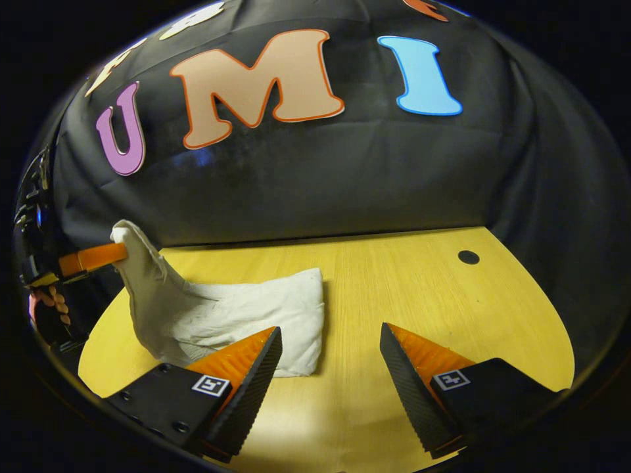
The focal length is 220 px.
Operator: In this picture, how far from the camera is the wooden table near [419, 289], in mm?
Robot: 366 mm
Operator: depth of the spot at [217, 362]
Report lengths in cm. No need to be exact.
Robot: 9 cm
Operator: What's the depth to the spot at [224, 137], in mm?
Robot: 401 mm
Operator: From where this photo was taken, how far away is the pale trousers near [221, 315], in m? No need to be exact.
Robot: 0.32 m
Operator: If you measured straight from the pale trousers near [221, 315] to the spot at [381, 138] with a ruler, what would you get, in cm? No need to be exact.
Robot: 51 cm
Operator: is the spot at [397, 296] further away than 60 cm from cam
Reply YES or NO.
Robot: NO
